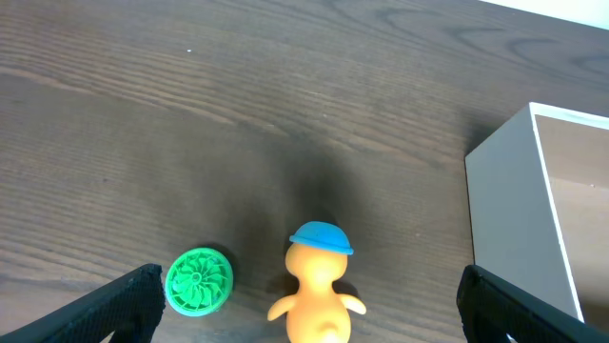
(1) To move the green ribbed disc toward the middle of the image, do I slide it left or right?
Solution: right
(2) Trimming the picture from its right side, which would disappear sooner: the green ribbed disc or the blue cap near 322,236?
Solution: the blue cap
